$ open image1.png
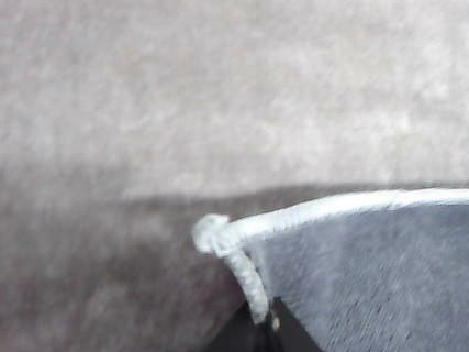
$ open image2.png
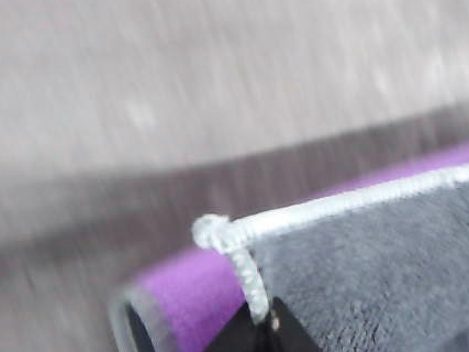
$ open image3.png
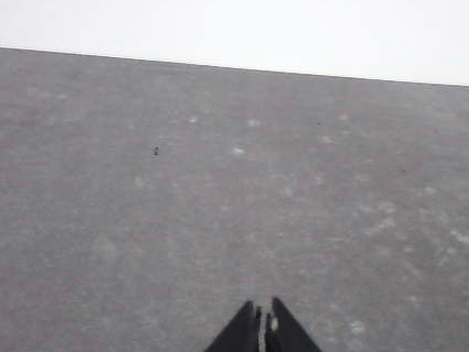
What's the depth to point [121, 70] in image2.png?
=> Somewhere near 7.5 inches.
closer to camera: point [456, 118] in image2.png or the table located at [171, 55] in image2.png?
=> Looks like the table located at [171, 55] in image2.png.
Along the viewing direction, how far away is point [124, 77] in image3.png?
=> Its depth is about 25.4 inches.
